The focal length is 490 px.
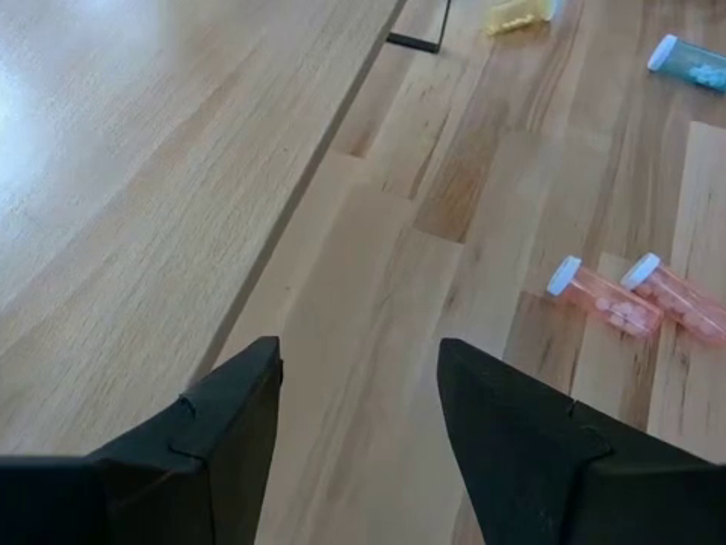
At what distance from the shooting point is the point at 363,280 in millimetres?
329

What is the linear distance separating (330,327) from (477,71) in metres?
0.26

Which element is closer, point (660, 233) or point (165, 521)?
point (165, 521)

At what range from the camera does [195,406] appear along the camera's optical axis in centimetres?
6.9

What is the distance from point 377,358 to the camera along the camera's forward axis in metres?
0.31

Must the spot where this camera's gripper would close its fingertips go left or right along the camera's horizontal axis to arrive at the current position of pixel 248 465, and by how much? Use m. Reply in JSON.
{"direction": "left", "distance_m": 0.019}

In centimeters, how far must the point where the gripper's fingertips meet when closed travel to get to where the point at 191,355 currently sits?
7.3

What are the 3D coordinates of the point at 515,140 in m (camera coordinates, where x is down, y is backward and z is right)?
(-0.102, -0.387, 0.116)

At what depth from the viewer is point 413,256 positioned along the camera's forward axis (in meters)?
0.34

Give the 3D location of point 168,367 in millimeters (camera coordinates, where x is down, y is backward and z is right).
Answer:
(30, -153, -63)

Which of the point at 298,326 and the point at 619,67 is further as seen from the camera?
the point at 619,67

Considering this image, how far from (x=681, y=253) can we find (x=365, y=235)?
213 mm

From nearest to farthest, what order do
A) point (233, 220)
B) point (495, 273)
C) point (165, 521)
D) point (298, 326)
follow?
point (165, 521)
point (233, 220)
point (298, 326)
point (495, 273)

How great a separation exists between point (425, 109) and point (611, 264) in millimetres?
180

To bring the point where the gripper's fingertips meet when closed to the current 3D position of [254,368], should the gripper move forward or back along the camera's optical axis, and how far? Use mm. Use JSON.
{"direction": "back", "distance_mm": 25}

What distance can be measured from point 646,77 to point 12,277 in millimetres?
467

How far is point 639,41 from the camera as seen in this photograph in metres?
0.44

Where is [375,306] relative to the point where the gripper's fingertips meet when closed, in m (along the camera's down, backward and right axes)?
(0.002, -0.212, 0.006)

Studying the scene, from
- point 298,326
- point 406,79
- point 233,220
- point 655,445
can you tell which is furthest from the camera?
point 406,79

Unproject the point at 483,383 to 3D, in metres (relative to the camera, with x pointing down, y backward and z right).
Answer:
(0.019, -0.086, 0.020)

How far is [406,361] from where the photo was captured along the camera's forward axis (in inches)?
12.06

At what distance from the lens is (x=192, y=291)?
165 mm

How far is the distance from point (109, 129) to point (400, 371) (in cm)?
20.6

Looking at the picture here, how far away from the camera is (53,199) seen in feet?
0.59

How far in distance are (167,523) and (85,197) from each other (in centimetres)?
17.3

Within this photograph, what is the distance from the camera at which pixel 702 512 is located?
0.152ft

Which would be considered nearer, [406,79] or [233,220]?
[233,220]
